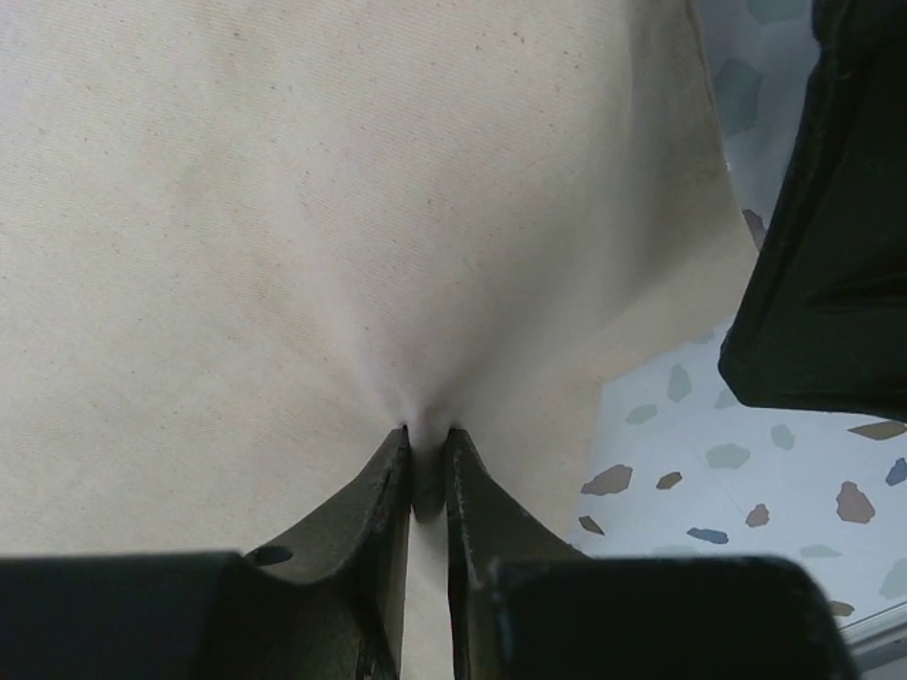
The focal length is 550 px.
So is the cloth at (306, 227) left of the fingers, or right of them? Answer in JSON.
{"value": "left"}

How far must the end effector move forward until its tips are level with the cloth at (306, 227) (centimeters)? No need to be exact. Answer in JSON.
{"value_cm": 7}

